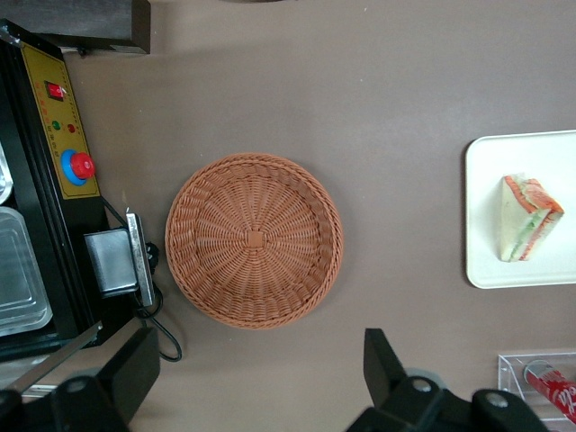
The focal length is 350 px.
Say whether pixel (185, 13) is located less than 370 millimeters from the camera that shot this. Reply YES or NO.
NO.
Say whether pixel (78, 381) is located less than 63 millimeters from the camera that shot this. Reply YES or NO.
NO.
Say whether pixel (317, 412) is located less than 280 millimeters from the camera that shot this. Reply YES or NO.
NO.
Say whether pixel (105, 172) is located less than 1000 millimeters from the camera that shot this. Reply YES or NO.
YES.
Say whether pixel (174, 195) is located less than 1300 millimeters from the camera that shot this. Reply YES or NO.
YES.
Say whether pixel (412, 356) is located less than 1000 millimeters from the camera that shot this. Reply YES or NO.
YES.
